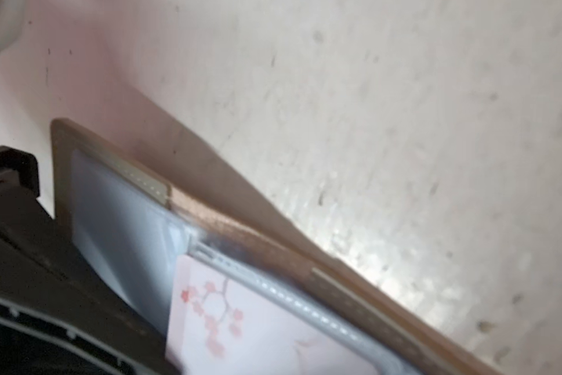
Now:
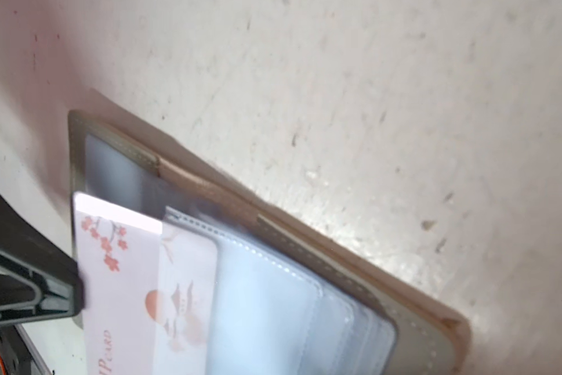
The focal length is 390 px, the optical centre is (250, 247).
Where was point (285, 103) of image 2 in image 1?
[312, 155]
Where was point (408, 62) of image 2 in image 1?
[471, 127]
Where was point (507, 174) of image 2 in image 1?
out of view
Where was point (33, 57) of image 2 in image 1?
[46, 70]
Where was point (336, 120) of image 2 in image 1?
[374, 184]
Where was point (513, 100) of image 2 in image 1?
out of view
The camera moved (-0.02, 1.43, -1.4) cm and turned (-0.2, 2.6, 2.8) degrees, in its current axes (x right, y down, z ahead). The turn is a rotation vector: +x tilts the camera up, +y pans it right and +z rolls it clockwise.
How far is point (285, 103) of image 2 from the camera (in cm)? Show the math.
In image 1: (312, 155)
Lens distortion: small, but non-square pixels can throw off triangulation
Depth: about 9.4 cm
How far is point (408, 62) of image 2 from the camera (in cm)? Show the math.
In image 1: (471, 127)
Lens distortion: small, but non-square pixels can throw off triangulation
Depth: about 7.4 cm
